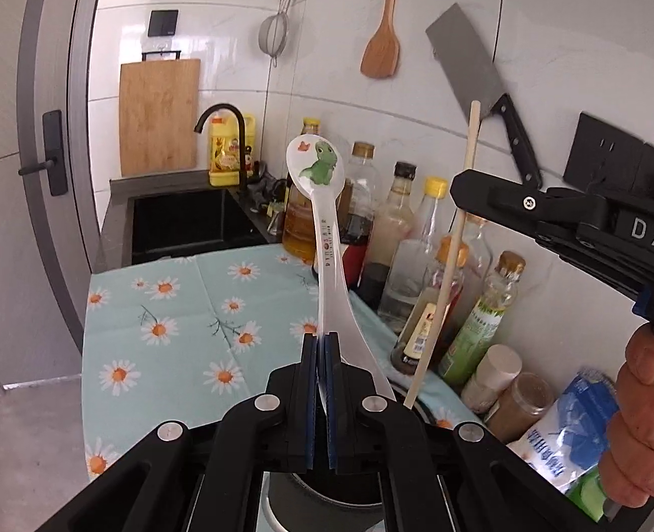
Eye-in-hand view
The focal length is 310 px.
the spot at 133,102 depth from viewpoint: 69.2 cm
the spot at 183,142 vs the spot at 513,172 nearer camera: The spot at 513,172
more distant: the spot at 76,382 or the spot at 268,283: The spot at 76,382
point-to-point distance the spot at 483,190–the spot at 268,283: 47.0 cm
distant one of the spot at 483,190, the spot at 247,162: The spot at 247,162
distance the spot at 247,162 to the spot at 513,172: 80.9 cm
